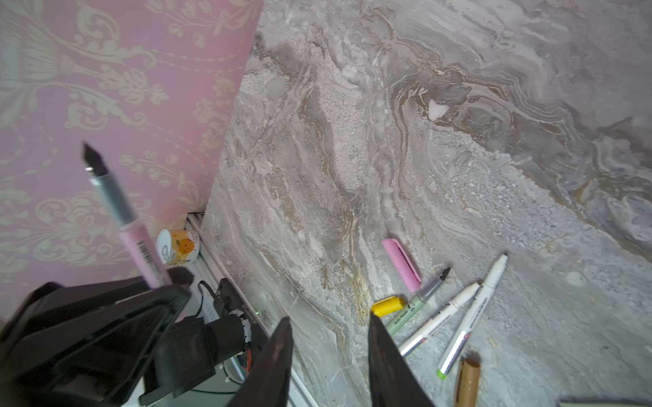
Input: Could you estimate how far the pale green pen seen at (406, 314) is from the camera? (Unit: cm)
Output: ~24.2 centimeters
Input: Using depth, how far is the white pens seen at (440, 315) from the pale green pen seen at (406, 314)? (Unit: cm)
Output: ~3.4 centimeters
Input: the depth at the white pens seen at (440, 315)? (Unit: cm)
Output: ~22.5 centimeters
Input: What's the straight distance from the spot at (223, 31) over to the spot at (89, 218)? (Unit: cm)
Output: ~43.3 centimeters
Input: Please tell me the depth of the spot at (352, 268) as seen from the camera. (Unit: cm)
Output: ~29.5 centimeters
Input: how far is the spot at (536, 46) from the spot at (392, 317) in real life
(Unit: cm)
Output: ~27.9 centimeters
Input: Of the spot at (392, 317) and the spot at (89, 218), which one is farther from the camera?
Output: the spot at (89, 218)
Input: At what distance from the camera does the spot at (536, 46) appear? (Unit: cm)
Output: ~19.5 centimeters
